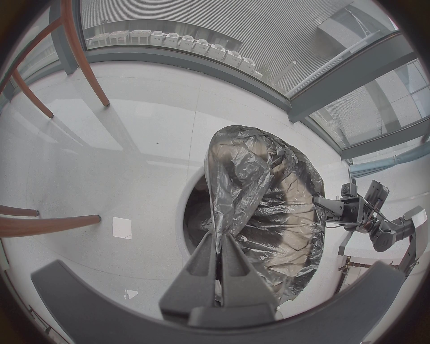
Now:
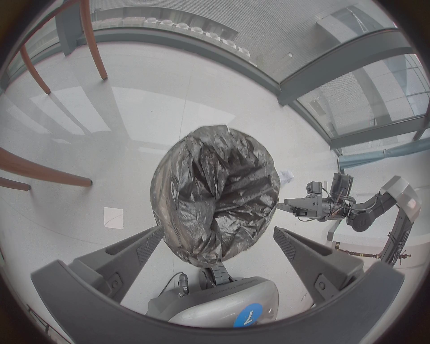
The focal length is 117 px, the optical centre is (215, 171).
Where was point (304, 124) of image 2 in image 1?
[315, 138]
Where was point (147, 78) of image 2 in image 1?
[150, 104]
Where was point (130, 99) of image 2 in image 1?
[133, 130]
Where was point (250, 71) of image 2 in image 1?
[259, 88]
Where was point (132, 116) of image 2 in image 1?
[136, 150]
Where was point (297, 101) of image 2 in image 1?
[308, 116]
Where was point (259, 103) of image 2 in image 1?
[270, 123]
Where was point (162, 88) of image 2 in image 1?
[167, 117]
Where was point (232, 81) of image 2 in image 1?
[240, 101]
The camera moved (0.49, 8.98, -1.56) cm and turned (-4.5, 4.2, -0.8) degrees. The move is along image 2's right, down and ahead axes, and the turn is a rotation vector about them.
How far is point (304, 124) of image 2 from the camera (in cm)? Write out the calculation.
Match in image 1: (315, 138)
Lens distortion: too large to triangulate
Estimated depth ≈ 88.7 cm
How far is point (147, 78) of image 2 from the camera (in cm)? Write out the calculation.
Match in image 1: (150, 104)
Lens distortion: too large to triangulate
Estimated depth ≈ 33.2 cm
